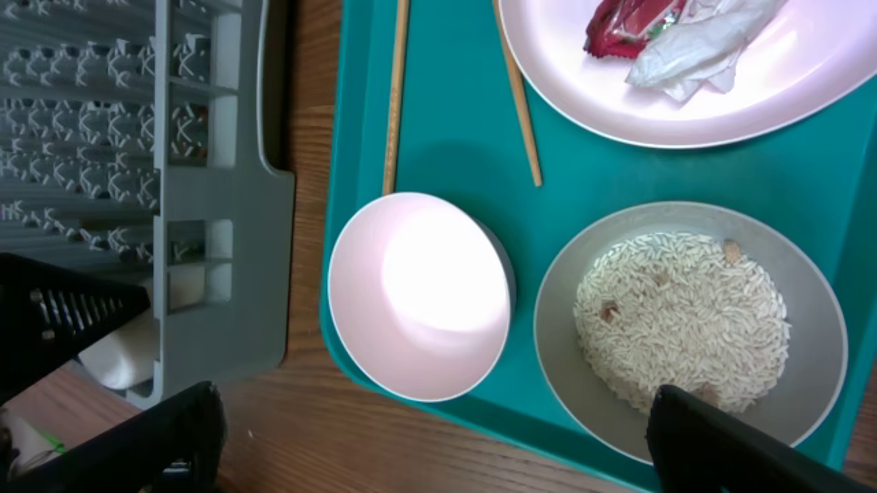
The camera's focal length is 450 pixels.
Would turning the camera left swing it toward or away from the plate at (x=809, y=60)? away from
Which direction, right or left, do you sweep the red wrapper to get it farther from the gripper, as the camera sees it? right
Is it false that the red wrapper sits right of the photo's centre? no
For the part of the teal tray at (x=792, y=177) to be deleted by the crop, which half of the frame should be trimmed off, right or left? right
